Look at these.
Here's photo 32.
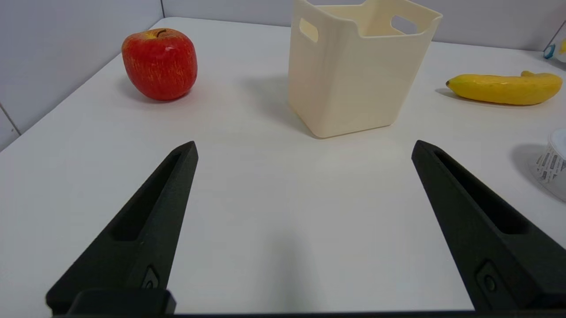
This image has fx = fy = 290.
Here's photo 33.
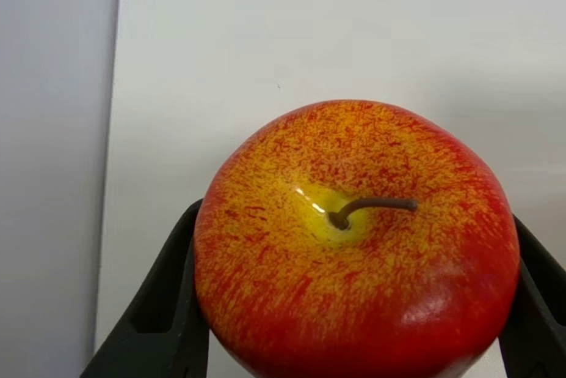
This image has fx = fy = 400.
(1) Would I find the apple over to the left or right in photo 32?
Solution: left
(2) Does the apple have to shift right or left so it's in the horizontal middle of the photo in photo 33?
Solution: left
